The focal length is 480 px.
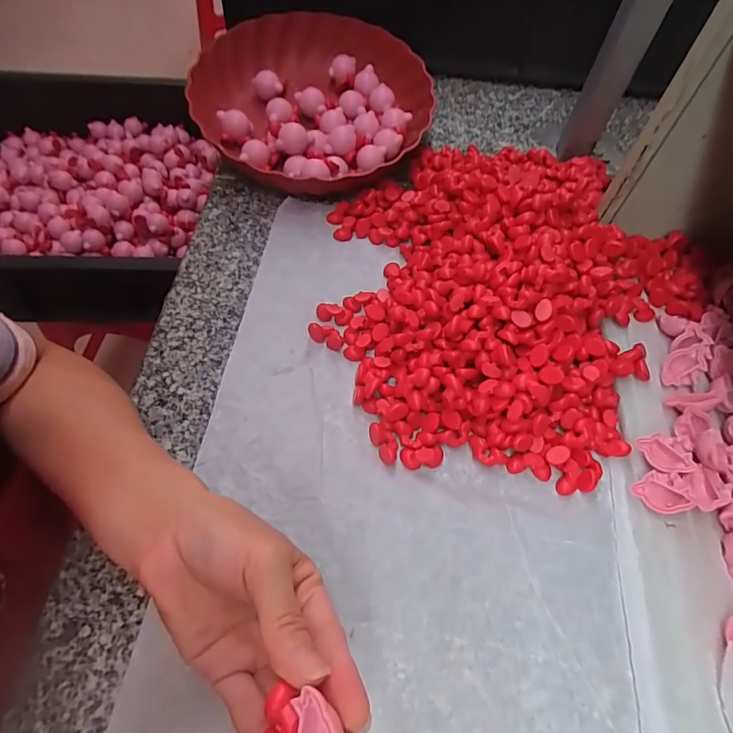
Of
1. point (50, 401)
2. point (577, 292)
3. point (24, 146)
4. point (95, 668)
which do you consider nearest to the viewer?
point (95, 668)

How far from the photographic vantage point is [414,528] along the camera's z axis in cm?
32.1

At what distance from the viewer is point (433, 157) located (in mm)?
497

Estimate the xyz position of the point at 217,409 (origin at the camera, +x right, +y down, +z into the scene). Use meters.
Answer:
(-0.112, 0.033, 0.358)

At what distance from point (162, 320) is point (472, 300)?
253 mm

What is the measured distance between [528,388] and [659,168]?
22.2cm

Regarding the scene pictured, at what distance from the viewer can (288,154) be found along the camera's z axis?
1.565ft

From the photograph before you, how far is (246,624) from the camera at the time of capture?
23.3cm

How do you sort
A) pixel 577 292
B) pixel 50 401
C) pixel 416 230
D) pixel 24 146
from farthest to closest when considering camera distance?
pixel 24 146, pixel 416 230, pixel 577 292, pixel 50 401

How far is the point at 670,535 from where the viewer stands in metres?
0.324

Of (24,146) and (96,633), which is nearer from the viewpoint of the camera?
(96,633)

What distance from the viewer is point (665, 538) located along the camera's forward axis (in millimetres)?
324

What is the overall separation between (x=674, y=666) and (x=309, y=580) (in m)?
0.236

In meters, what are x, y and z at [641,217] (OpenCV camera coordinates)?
(0.248, -0.135, 0.431)

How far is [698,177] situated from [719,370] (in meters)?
0.159

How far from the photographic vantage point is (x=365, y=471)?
1.119 ft

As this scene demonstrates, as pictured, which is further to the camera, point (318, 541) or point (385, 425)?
point (385, 425)

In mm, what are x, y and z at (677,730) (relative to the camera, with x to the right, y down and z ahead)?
(179, 209, 272)

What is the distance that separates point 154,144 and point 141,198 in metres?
0.149

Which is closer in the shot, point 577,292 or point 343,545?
point 343,545

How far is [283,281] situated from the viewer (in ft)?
1.376

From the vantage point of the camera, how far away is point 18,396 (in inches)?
12.23

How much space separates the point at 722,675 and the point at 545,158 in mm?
465
